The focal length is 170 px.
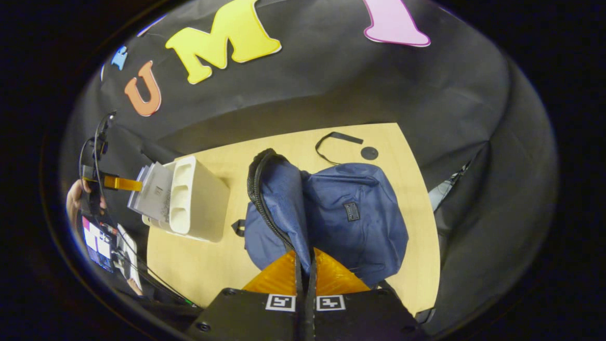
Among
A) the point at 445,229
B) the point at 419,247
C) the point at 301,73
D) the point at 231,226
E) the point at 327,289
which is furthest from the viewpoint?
the point at 445,229

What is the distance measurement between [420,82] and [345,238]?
0.537m

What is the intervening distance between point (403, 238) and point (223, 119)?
0.698 metres

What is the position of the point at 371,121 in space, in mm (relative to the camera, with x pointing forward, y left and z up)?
(550, -245, 205)

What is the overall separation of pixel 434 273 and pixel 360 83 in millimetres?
611

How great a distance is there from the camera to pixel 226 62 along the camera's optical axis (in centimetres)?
36.8

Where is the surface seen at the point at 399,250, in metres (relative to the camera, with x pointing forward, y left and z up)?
(0.276, -0.204, -0.190)

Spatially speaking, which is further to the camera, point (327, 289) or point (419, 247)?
point (419, 247)

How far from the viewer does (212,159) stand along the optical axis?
0.669m

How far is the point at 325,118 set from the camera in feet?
1.812

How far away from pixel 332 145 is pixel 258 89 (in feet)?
1.042

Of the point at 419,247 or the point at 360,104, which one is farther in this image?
the point at 360,104

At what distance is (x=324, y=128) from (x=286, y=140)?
15.1 centimetres

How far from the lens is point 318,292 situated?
2.90 inches

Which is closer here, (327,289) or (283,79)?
(327,289)

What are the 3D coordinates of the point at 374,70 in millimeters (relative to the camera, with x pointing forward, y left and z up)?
(357, -192, 318)

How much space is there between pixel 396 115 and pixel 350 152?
0.782 feet

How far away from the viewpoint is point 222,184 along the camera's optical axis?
1.690 ft

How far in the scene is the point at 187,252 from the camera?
17.34 inches

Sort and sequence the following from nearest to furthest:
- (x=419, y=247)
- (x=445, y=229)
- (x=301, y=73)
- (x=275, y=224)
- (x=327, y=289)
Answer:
1. (x=327, y=289)
2. (x=275, y=224)
3. (x=419, y=247)
4. (x=301, y=73)
5. (x=445, y=229)

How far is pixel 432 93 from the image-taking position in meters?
0.359

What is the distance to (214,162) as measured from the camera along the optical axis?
2.148ft

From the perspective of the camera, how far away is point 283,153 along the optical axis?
57.9 cm
